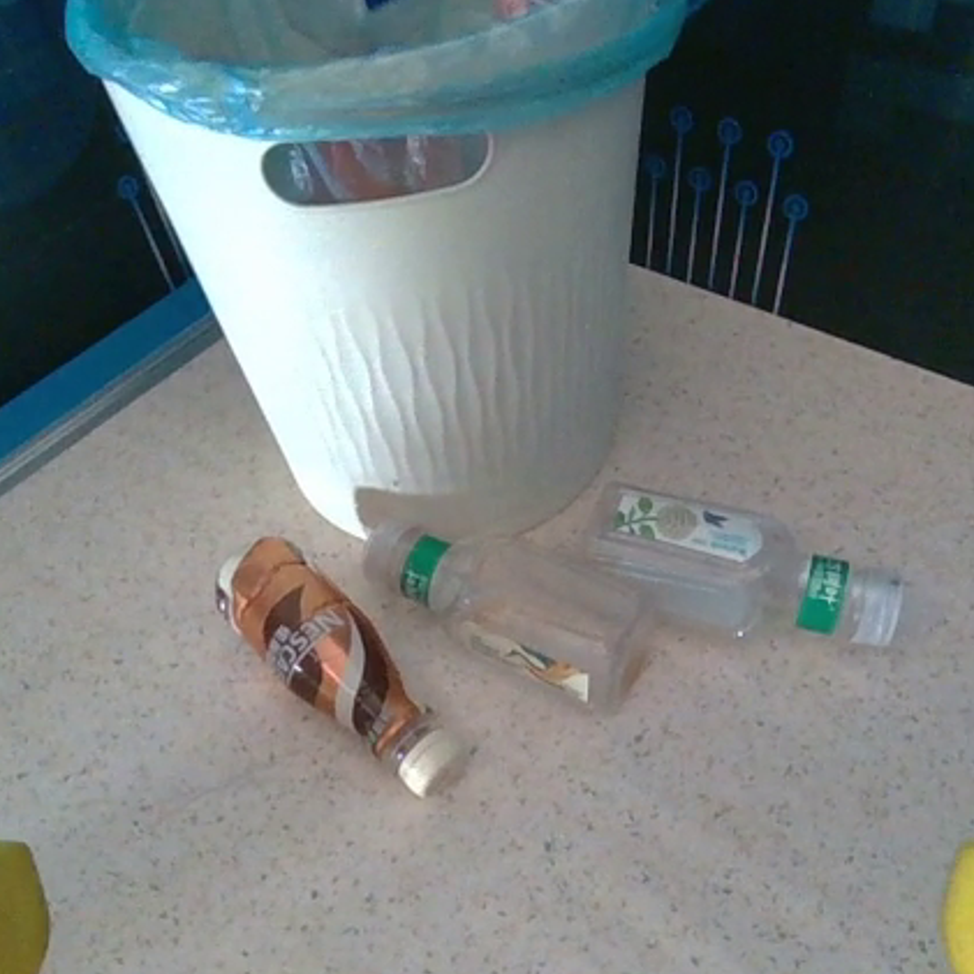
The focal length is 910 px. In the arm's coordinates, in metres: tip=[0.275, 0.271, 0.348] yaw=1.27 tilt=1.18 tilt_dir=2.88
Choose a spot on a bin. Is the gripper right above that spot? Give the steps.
Bin: at (429, 357)
Where the gripper would land: below the picture
Error right in the picture ≈ -0.041 m
Error up in the picture ≈ 0.316 m
Picture right, in the arm's axes = (cos(yaw), sin(yaw)) = (cos(1.27), sin(1.27)) = (0.296, 0.955)
Picture up, in the arm's axes = (-sin(yaw), cos(yaw)) = (-0.955, 0.296)
Move = error right × picture right + error up × picture up = -0.041 × (0.296, 0.955) + 0.316 × (-0.955, 0.296) = (-0.314, 0.054) m
Target = tip + move = (0.275, 0.271) + (-0.314, 0.054) = (-0.039, 0.325) m
Length of the move = √((-0.314)² + 0.054²) = 0.319 m
Lined up (within 0.02 m)? 0.319 ≥ 0.02, so no
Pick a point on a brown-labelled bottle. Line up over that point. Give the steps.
Brown-labelled bottle: at (331, 658)
Where the gripper would land: below the picture
Error right in the picture ≈ -0.103 m
Error up in the picture ≈ 0.224 m
Picture right, in the arm's axes = (cos(yaw), sin(yaw)) = (cos(1.27), sin(1.27)) = (0.296, 0.955)
Picture up, in the arm's axes = (-sin(yaw), cos(yaw)) = (-0.955, 0.296)
Move = error right × picture right + error up × picture up = -0.103 × (0.296, 0.955) + 0.224 × (-0.955, 0.296) = (-0.244, -0.032) m
Target = tip + move = (0.275, 0.271) + (-0.244, -0.032) = (0.031, 0.239) m
Length of the move = √((-0.244)² + (-0.032)²) = 0.246 m
Lined up before the move (within 0.02 m)? 0.246 ≥ 0.02, so no
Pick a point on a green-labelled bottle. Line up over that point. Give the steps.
Green-labelled bottle: at (741, 565)
Where the gripper would land: below the picture
Error right in the picture ≈ 0.105 m
Error up in the picture ≈ 0.261 m
Picture right, in the arm's axes = (cos(yaw), sin(yaw)) = (cos(1.27), sin(1.27)) = (0.296, 0.955)
Picture up, in the arm's axes = (-sin(yaw), cos(yaw)) = (-0.955, 0.296)
Move = error right × picture right + error up × picture up = 0.105 × (0.296, 0.955) + 0.261 × (-0.955, 0.296) = (-0.218, 0.178) m
Target = tip + move = (0.275, 0.271) + (-0.218, 0.178) = (0.057, 0.449) m
Length of the move = √((-0.218)² + 0.178²) = 0.281 m
Lined up before the move (within 0.02 m)? 0.281 ≥ 0.02, so no
